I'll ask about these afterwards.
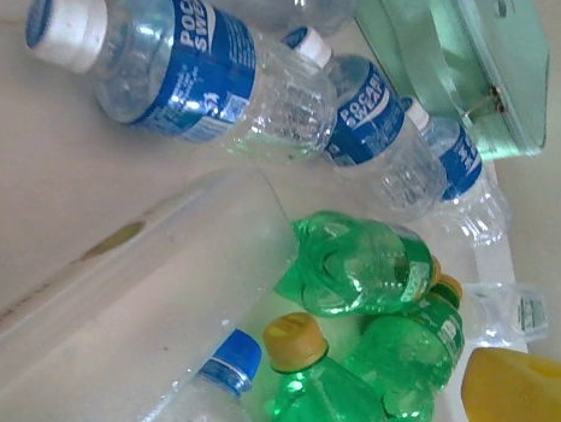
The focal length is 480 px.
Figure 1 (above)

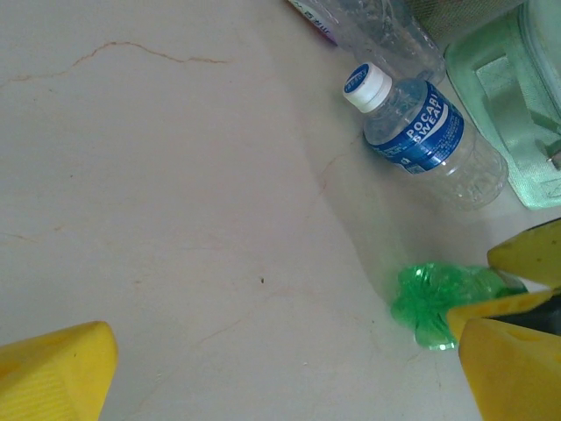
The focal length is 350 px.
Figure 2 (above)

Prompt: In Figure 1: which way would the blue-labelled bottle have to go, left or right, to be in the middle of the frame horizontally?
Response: Right.

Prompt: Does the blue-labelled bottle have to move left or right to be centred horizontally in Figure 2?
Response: Left.

